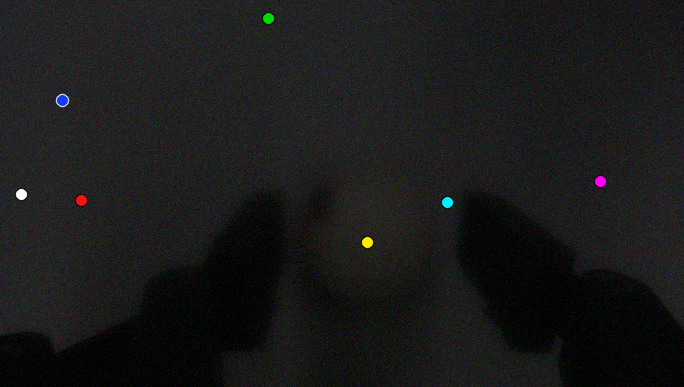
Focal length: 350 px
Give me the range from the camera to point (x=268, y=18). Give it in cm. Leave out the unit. 14.5
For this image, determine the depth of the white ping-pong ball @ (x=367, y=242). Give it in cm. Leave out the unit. 9.1
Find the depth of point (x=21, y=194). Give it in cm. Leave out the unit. 13.6
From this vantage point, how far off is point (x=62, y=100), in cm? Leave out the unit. 14.2
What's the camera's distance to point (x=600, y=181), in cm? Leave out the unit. 13.0
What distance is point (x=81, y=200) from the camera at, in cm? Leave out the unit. 13.5
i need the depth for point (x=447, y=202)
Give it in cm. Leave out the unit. 13.1
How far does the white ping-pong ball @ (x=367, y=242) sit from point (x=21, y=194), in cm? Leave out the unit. 14.0
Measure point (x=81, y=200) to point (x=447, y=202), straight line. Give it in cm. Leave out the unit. 14.1
